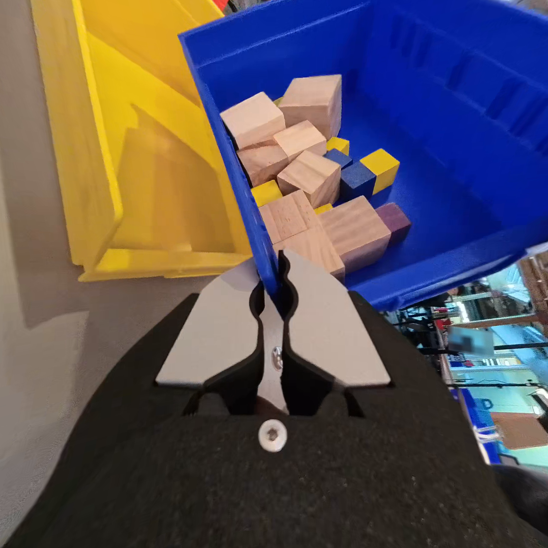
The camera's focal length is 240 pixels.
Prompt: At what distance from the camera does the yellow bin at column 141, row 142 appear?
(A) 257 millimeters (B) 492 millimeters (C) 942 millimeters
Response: A

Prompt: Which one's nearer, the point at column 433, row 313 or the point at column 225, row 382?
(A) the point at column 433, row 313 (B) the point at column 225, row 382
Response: B

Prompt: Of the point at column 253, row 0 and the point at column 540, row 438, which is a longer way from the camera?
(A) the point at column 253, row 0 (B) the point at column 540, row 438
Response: A

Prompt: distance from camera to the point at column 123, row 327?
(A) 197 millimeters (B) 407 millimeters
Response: A

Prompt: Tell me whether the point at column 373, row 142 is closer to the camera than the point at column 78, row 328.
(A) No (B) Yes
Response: A

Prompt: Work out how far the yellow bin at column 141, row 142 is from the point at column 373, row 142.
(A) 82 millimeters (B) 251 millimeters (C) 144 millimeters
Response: B

